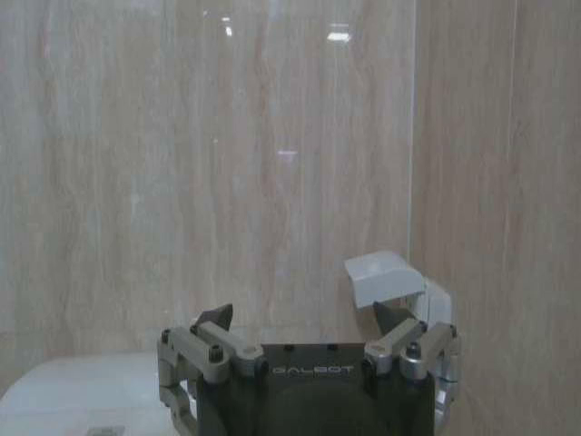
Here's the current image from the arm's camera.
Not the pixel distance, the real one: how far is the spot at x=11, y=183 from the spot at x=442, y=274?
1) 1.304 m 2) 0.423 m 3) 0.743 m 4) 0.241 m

3)

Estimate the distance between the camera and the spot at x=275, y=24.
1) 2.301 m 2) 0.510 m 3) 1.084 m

2)

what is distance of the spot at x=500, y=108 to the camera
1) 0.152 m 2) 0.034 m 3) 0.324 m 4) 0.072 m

3)

